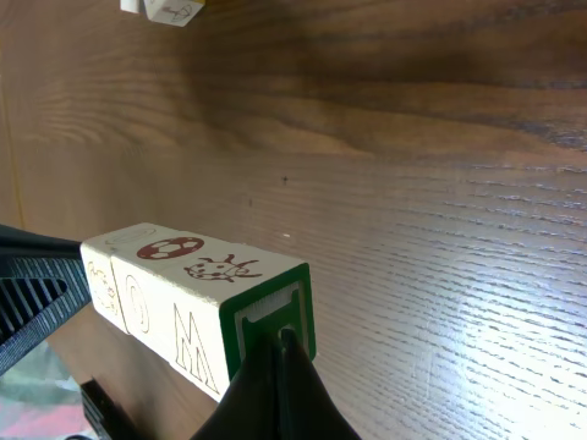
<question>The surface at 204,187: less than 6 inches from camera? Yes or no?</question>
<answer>No.</answer>
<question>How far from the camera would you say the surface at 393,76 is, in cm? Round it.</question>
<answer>Roughly 18 centimeters.</answer>
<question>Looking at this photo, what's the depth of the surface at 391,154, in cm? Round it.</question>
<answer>Roughly 19 centimeters.</answer>
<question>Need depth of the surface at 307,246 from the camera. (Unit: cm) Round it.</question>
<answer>Roughly 24 centimeters.</answer>
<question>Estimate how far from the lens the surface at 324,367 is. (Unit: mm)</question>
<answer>Roughly 245 millimeters.</answer>
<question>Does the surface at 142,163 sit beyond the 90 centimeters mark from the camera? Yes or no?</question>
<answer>No.</answer>
